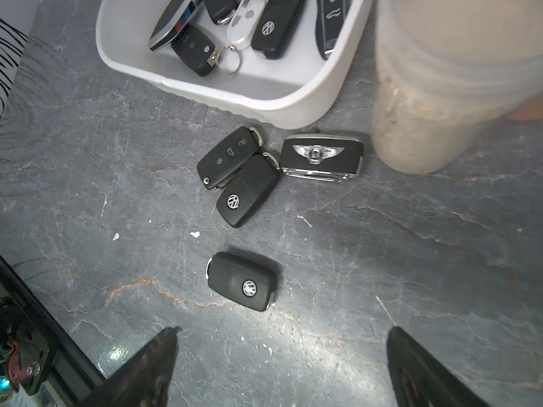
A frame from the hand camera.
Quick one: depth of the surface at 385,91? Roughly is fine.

Roughly 4in.

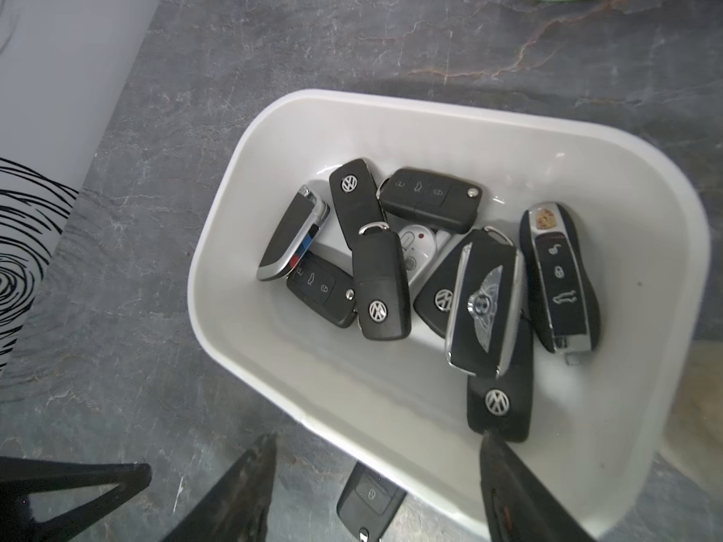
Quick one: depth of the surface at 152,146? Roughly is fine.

Roughly 15in.

